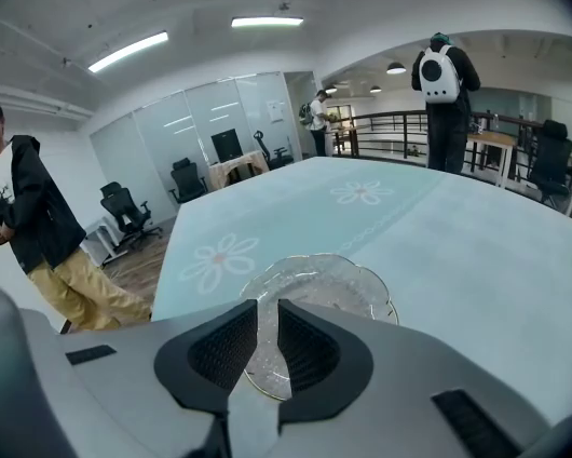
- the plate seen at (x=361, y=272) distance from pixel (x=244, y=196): 0.5 m
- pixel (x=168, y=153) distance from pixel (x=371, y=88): 4.8 m
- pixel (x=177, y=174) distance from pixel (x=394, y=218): 3.1 m
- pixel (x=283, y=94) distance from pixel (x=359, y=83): 2.0 m
